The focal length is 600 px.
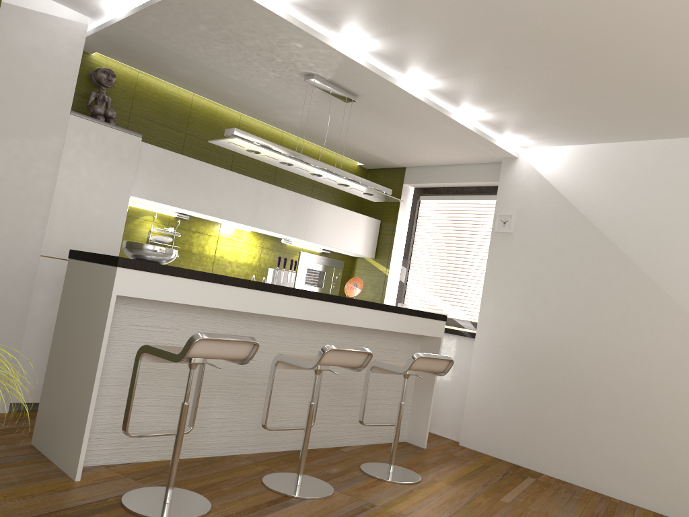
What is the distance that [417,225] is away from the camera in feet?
21.5

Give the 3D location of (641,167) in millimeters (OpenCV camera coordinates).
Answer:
(2342, -719, 4705)

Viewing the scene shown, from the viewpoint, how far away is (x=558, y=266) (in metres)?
5.04

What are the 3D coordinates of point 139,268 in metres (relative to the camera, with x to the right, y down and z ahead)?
(-1.07, 0.05, 3.12)

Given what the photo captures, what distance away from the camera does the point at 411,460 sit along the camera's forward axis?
4.54 metres

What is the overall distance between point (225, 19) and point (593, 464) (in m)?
4.12

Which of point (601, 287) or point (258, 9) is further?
point (601, 287)

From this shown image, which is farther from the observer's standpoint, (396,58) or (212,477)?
(396,58)

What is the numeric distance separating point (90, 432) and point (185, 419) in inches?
27.2

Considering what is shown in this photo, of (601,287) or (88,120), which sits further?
(601,287)

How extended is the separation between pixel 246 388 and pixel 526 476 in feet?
7.69

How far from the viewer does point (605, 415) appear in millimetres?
4579

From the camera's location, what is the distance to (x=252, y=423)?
13.0ft

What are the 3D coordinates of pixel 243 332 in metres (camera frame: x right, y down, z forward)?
(-0.66, 0.48, 3.87)

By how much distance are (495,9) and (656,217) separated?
2350 millimetres

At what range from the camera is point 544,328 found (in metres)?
5.03

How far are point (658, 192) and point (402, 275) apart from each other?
8.94ft

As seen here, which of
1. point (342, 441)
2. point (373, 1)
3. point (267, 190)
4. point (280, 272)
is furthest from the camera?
point (280, 272)

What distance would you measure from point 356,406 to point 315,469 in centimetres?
89

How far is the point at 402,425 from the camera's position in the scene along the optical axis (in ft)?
16.8

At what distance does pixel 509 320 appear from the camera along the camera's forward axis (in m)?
5.27

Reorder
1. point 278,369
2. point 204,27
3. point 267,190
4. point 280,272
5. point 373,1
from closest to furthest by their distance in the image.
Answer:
1. point 373,1
2. point 204,27
3. point 278,369
4. point 267,190
5. point 280,272

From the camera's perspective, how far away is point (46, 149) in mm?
4021
